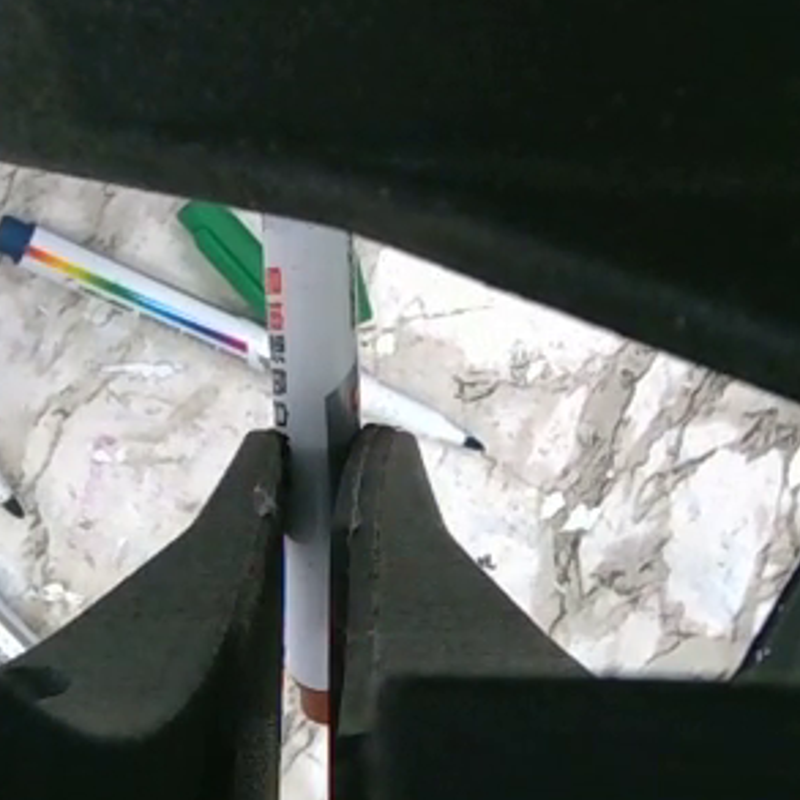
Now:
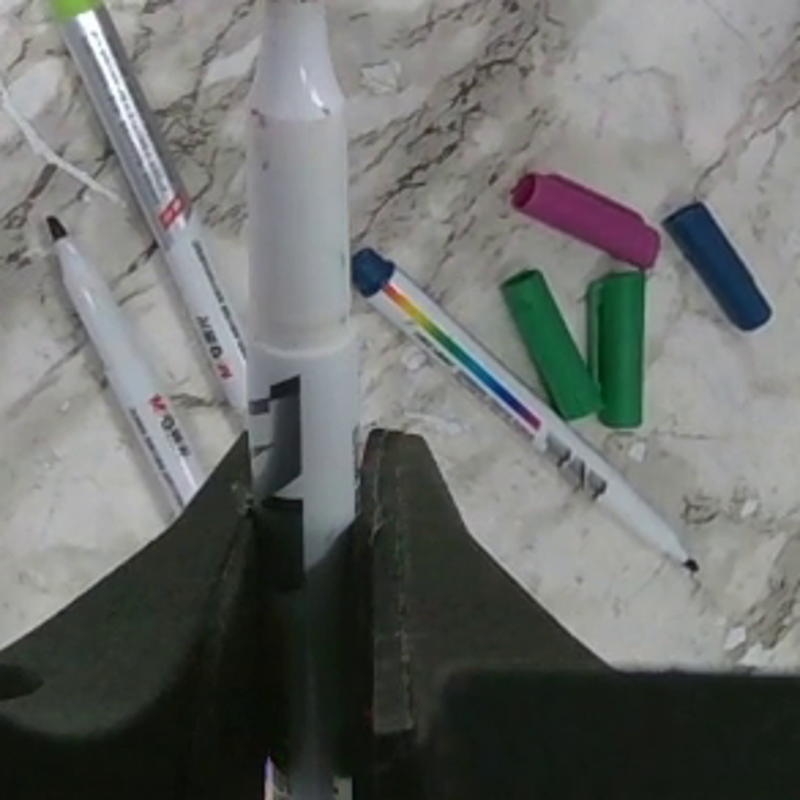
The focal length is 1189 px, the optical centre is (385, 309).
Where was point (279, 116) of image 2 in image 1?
moved
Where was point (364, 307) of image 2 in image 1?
[25, 273]
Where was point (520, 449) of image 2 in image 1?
[245, 374]
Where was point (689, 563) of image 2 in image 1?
[471, 443]
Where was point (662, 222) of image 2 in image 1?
hidden
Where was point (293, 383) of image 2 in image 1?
moved
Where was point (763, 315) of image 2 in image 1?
hidden
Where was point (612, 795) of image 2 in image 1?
on the gripper
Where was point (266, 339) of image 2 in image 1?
moved
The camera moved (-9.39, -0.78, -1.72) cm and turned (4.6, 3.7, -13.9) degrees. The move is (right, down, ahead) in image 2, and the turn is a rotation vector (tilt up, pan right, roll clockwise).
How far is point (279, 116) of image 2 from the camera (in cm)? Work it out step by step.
Match in image 1: it moved, so can't triangulate
Depth by eye ≈ 9.2 cm
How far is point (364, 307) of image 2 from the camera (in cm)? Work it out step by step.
Match in image 1: (25, 273)
Lens distortion: small
Without the rotation = (25, 273) rotated by (-4.6, -3.7, 13.9) degrees = (-51, 271)
Shift in x = -51 − 364 = -415 px
Pixels from centre = -51 − 385 = -436 px
Depth = (focal length × move right − pixels from centre × move ahead) / shift = (1189 × (-9.39) − (-436) × (-1.72)) / (-415) = (-11164.71 − 749.92) / (-415) = -11914.63 / (-415) = 28.7 cm
